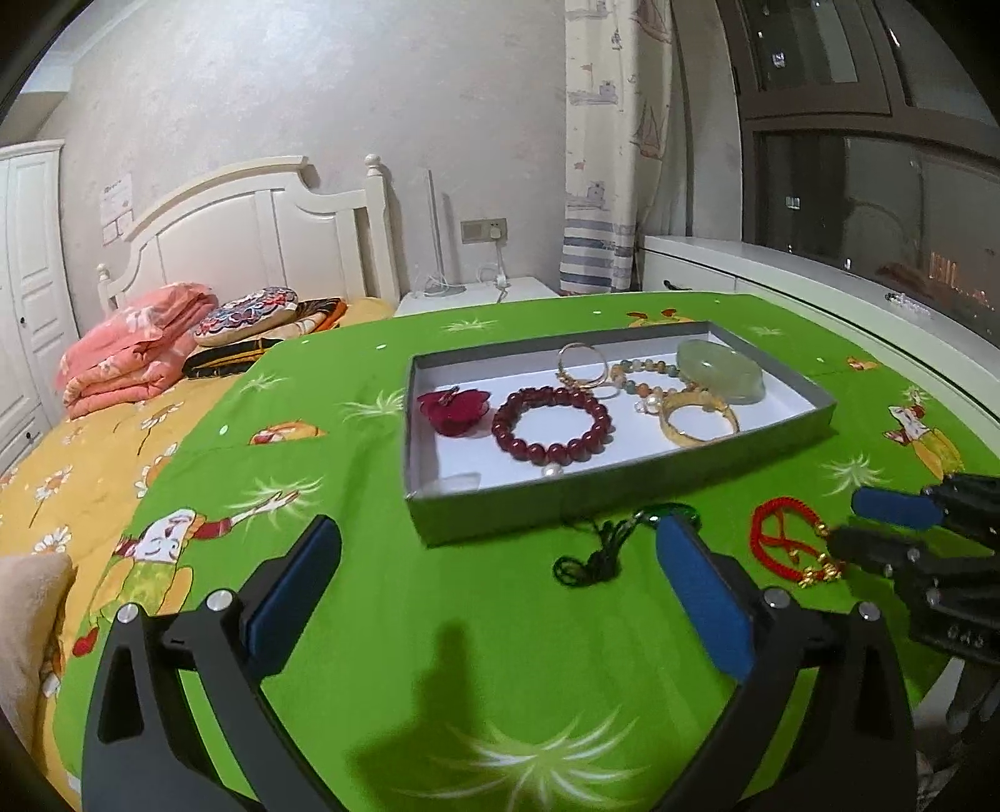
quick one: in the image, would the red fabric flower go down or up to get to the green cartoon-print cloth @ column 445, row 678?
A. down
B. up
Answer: A.
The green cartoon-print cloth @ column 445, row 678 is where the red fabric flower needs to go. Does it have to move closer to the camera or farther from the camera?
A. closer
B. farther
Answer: A.
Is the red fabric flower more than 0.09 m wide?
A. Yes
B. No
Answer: B.
